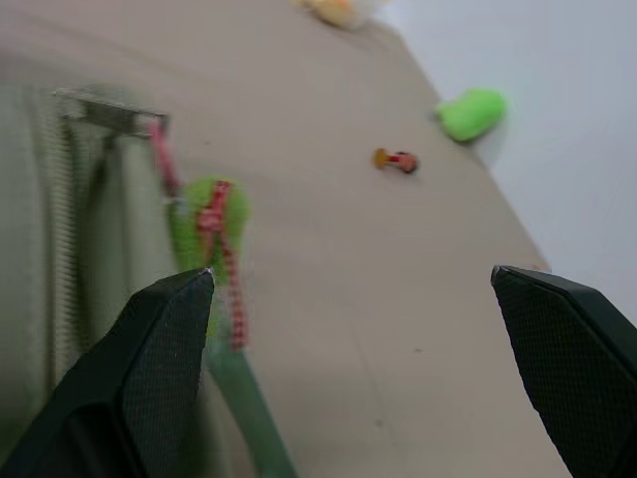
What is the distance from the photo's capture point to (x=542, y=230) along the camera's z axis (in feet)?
1.984

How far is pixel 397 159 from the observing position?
0.491m

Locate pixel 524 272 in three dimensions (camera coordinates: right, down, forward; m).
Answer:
(0.046, 0.007, 0.090)

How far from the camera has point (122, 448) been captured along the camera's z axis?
0.061m

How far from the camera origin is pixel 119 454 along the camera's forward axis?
6.1 cm

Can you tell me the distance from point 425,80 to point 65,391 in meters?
0.797

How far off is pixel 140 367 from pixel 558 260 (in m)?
0.642

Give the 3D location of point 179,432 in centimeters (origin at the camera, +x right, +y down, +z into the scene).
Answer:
(-2.7, 3.7, 7.8)

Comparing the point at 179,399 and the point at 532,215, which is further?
the point at 532,215

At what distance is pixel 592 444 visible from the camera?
0.069 m

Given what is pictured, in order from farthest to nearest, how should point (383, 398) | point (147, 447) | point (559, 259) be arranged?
point (559, 259) → point (383, 398) → point (147, 447)

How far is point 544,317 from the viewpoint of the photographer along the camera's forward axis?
81 millimetres

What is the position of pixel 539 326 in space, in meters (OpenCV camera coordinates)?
(0.045, 0.018, 0.083)

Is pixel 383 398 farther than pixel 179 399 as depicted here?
Yes

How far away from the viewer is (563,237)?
22.85 inches

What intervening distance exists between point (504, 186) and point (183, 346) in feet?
2.179

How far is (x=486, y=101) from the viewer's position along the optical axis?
0.639 m

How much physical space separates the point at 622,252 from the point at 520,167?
18.5 cm

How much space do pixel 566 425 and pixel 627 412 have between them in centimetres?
1.7

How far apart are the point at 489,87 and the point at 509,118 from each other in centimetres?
6.6

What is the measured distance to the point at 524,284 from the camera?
8.8 centimetres

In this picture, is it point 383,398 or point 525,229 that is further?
point 525,229

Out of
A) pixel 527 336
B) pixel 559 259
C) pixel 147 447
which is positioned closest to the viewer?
pixel 147 447
